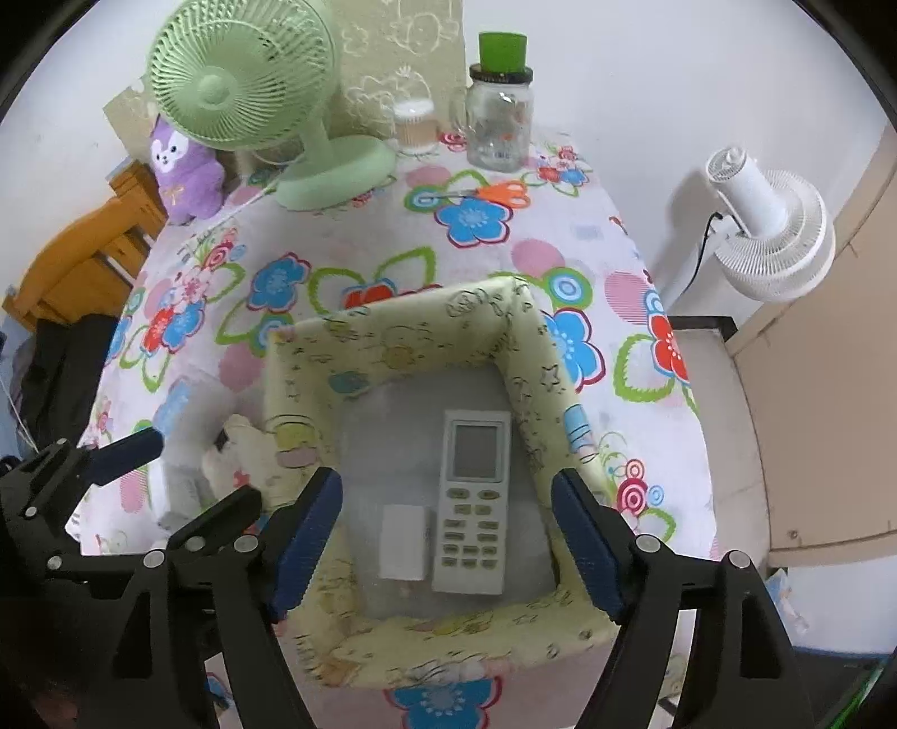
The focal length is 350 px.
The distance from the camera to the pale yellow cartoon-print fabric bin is 215 millimeters.
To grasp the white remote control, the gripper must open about 44 millimeters.
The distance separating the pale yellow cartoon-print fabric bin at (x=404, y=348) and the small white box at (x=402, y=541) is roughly 117 millimeters.
